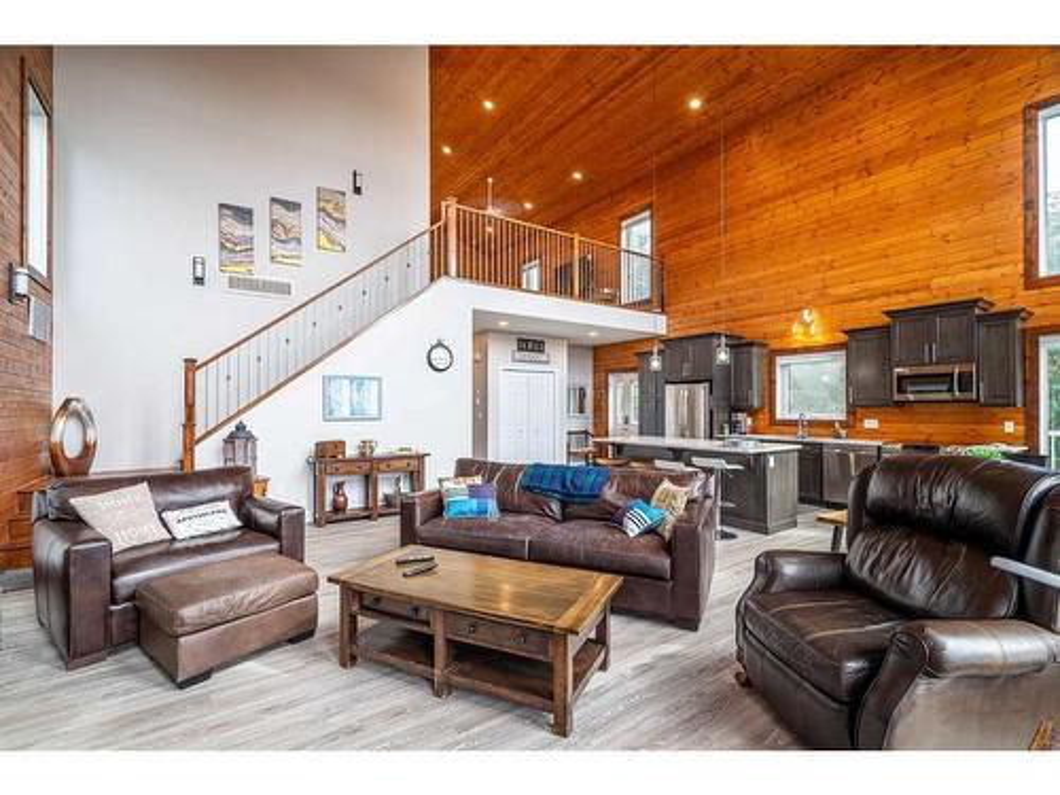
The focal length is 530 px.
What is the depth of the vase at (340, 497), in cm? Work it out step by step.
Edges: (339, 481), (339, 513)
Real span across the view ≈ 36.4 cm
Apparent span = 513 − 481 = 32 px
Distance from the camera = focal length × real span ÷ apparent span = 530 × 36.4 ÷ 32 = 602.9 cm
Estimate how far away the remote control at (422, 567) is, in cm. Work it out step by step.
Edges: (402, 574), (438, 563)
Real span across the view ≈ 19.1 cm
Apparent span = √((438 − 402)² + (574 − 563)²) = 38 px
Distance from the camera = focal length × real span ÷ apparent span = 530 × 19.1 ÷ 38 = 266.4 cm
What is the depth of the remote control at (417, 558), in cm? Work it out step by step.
Edges: (394, 561), (434, 556)
Real span across the view ≈ 21.6 cm
Apparent span = √((434 − 394)² + (561 − 556)²) = 40 px
Distance from the camera = focal length × real span ÷ apparent span = 530 × 21.6 ÷ 40 = 286.2 cm
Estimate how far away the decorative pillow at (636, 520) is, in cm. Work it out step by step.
Edges: (613, 517), (665, 517)
Real span across the view ≈ 33.3 cm
Apparent span = 665 − 613 = 52 px
Distance from the camera = focal length × real span ÷ apparent span = 530 × 33.3 ÷ 52 = 339.4 cm
